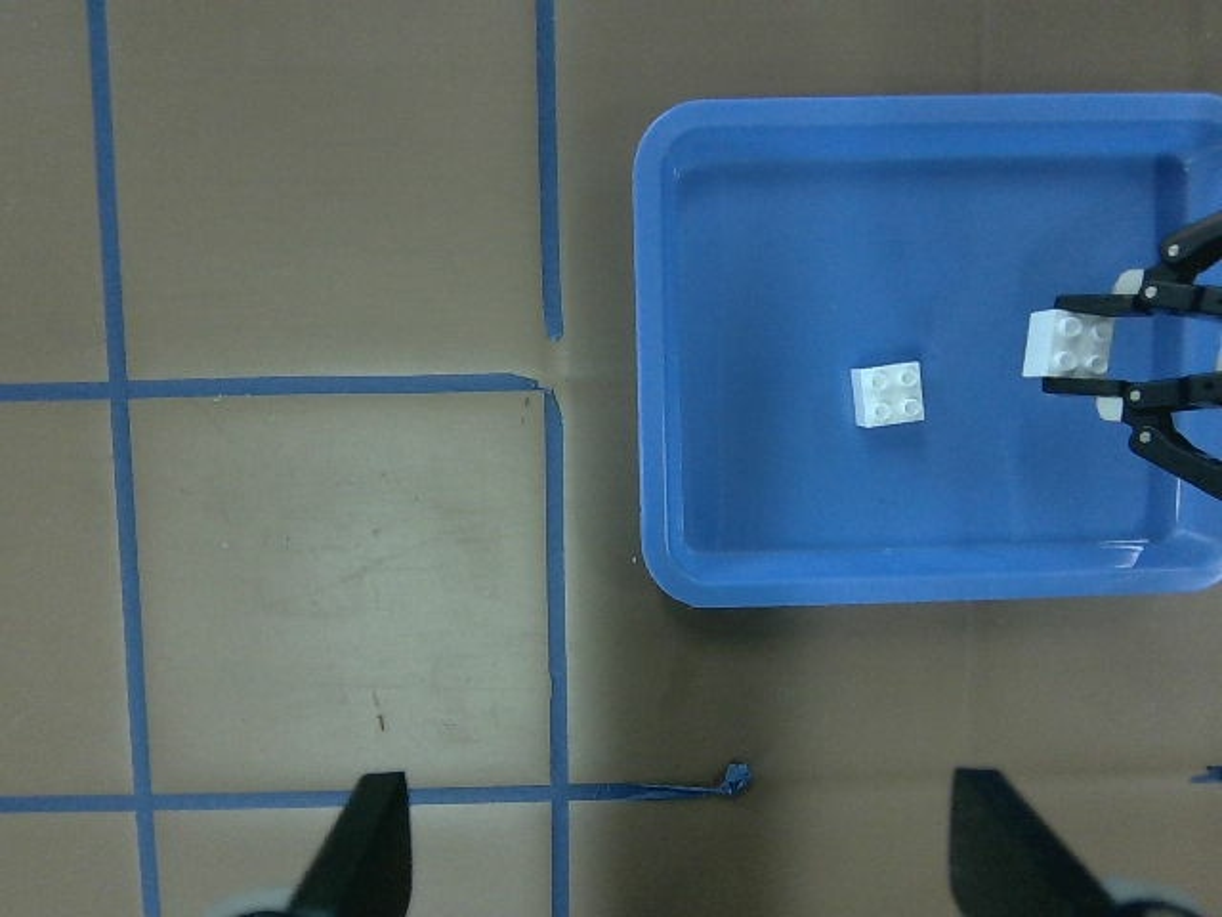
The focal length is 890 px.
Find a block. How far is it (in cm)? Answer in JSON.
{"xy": [888, 396], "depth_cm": 47.9}
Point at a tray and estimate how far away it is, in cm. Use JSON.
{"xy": [825, 237], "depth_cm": 49.1}
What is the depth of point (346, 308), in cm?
49.0
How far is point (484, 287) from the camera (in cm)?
49.1
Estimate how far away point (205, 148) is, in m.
0.481
